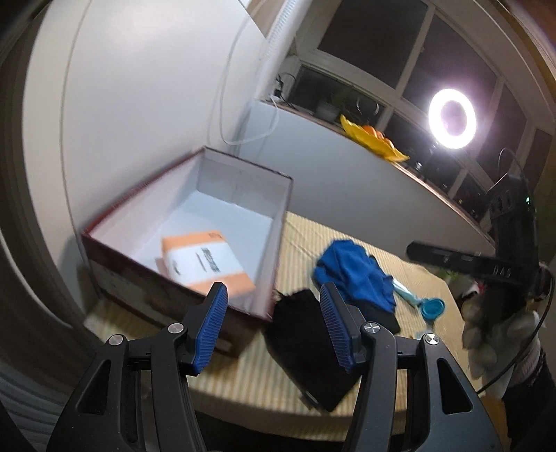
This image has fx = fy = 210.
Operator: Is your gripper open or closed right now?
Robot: My gripper is open, with a gap between its two blue-tipped fingers.
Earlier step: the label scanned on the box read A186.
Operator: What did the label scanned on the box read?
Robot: It read A186.
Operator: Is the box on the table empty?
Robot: No, it isn't.
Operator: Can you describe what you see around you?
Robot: I see a pale, curved table with an open box that is dark red outside and white inside, holding an orange-and-white item. Beside it are crumpled dark and blue cloths and, further back, something yellow. Large windows with a glowing ring of light are behind the table, and another black robot arm is on the right.
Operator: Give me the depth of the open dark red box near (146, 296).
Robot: 16.3 centimetres.
